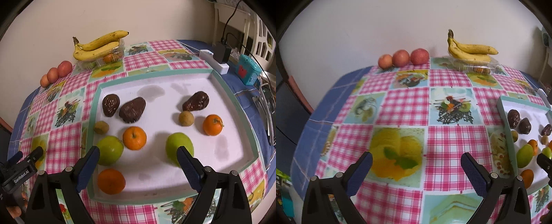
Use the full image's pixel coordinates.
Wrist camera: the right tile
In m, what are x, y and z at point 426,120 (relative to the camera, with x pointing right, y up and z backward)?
(0.022, 0.002, -0.222)

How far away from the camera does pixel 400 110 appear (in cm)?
25.0

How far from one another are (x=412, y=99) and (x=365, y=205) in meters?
0.261

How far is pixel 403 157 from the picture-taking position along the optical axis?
18.1 cm

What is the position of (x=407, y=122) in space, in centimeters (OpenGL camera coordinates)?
(-1.7, -0.4, -22.4)

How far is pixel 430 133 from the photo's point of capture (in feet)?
0.661

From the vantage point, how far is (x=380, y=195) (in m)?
0.141

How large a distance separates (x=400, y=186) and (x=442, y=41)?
53.0cm

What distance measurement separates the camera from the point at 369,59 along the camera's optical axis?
0.462 m

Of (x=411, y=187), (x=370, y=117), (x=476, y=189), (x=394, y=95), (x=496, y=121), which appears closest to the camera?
(x=476, y=189)

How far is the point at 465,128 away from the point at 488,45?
17.92 inches

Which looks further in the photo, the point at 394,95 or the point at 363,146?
the point at 394,95

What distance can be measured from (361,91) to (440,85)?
27.0cm

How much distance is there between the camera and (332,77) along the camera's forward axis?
54.0 cm

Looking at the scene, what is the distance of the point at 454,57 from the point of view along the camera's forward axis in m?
0.286

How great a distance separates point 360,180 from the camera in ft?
0.234
